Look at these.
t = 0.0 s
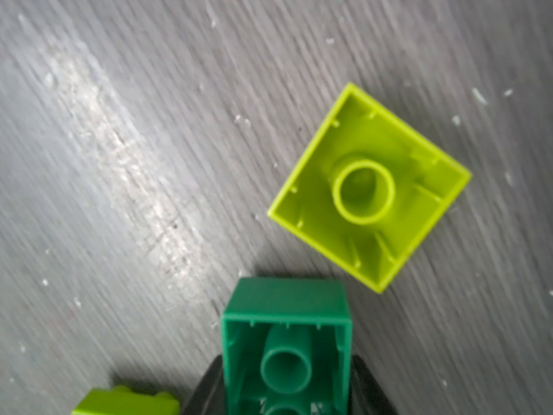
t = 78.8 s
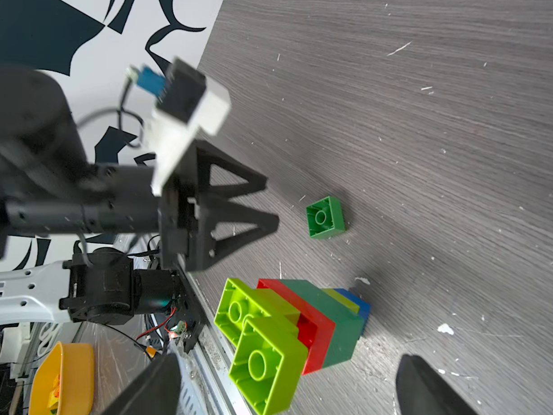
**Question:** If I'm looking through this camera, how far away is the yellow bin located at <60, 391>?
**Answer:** About 60.7cm.

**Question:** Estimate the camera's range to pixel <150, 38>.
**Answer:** About 61.7cm.

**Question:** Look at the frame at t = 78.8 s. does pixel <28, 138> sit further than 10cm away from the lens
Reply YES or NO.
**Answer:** YES.

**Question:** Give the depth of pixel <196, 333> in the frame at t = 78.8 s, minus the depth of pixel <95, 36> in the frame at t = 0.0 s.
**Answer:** 35.5cm.

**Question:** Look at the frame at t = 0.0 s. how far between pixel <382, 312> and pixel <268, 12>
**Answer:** About 8.9cm.

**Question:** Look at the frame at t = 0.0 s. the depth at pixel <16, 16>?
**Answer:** About 9.0cm.

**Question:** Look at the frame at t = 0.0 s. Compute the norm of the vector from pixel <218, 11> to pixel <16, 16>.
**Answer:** About 5.9cm.

